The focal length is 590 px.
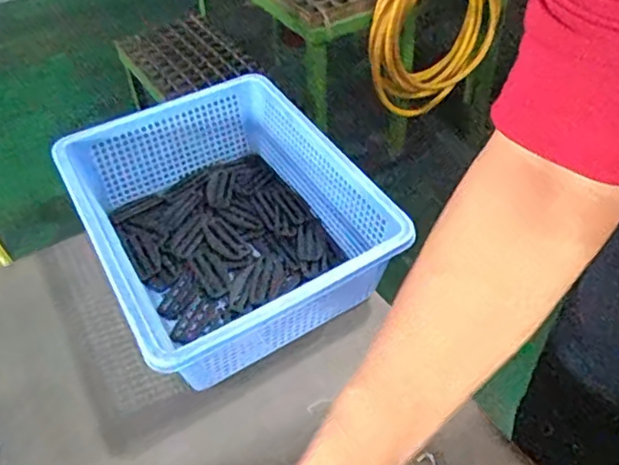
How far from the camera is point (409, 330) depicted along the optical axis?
0.318m

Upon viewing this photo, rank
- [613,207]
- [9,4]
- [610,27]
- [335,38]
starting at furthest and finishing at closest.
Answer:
[9,4] > [335,38] > [613,207] > [610,27]

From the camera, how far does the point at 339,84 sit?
4.720 feet

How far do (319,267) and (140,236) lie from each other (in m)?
0.195

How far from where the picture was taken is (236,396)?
0.525m

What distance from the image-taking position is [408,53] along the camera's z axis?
1.429 metres

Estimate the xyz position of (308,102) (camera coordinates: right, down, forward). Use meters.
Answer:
(-0.002, -0.314, 1.408)

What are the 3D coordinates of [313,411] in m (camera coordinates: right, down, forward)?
(0.004, 0.147, 0.513)

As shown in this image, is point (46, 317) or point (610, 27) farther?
point (46, 317)

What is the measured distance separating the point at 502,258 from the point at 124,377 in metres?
0.379

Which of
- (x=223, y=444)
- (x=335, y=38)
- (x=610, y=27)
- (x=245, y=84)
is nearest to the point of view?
(x=610, y=27)

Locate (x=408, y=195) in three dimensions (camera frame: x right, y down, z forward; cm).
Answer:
(33.9, -12.8, 200.5)

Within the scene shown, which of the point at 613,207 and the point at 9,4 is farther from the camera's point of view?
the point at 9,4

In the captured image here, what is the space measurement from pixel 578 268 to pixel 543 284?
0.023m

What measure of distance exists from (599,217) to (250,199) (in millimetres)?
426

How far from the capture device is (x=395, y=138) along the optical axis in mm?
1833

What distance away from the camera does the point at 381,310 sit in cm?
56.7

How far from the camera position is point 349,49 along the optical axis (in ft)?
4.505

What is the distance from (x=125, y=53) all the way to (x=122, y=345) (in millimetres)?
1203

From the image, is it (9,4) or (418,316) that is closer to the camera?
(418,316)

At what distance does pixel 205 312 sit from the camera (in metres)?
0.581

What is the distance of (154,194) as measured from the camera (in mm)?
684

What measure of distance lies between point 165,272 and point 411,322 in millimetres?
355
